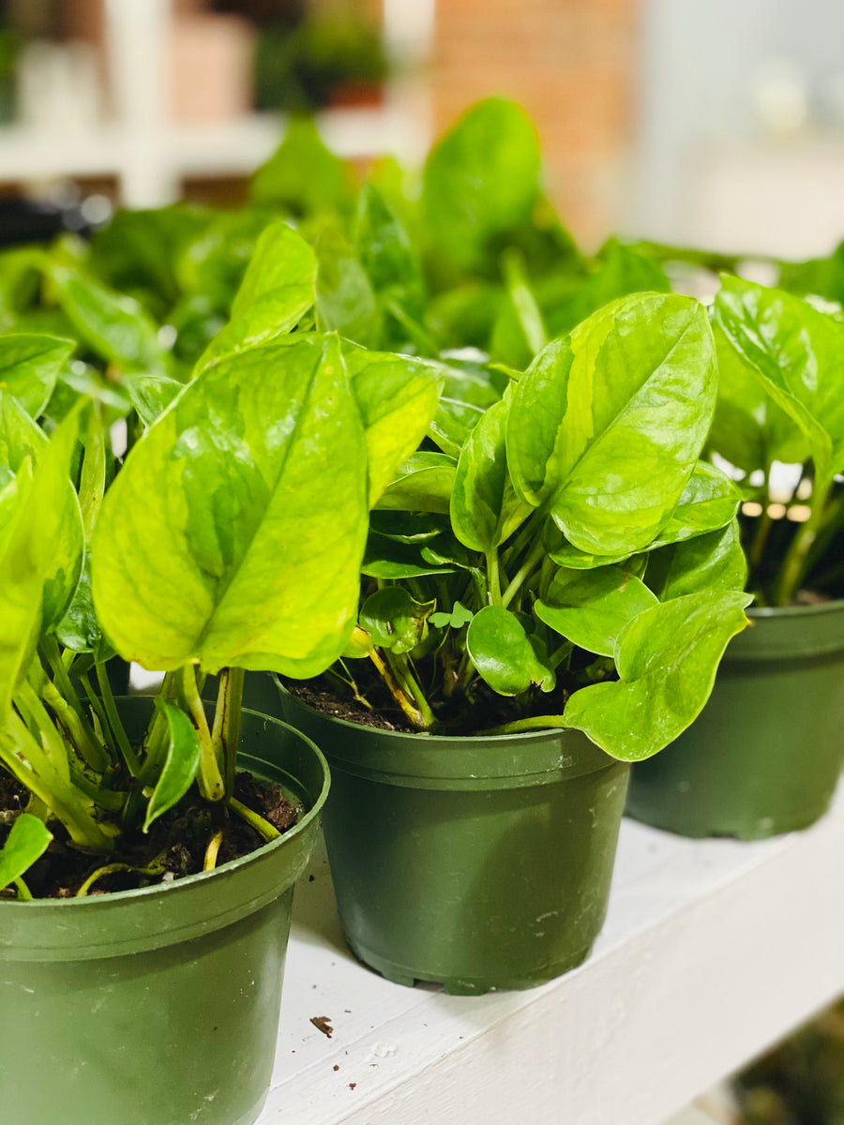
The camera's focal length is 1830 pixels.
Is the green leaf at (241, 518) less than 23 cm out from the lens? nope
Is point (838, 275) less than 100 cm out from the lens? yep
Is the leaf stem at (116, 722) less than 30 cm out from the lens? nope
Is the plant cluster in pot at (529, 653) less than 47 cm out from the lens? nope
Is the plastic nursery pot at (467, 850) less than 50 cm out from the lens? nope
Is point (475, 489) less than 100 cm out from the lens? yep
